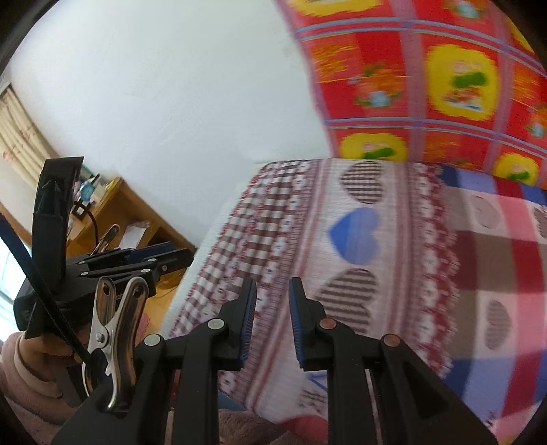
How far back from the lens is the surface at (x=208, y=127), in mm?
398

Which has the larger distance to the camera, the surface at (x=275, y=200) or the surface at (x=368, y=192)?
surface at (x=275, y=200)

Is the surface at (x=186, y=324) set back farther from the camera than the surface at (x=209, y=141)? (Y/N)
N

For this image, determine the depth of the surface at (x=428, y=148). In mm, please.
246

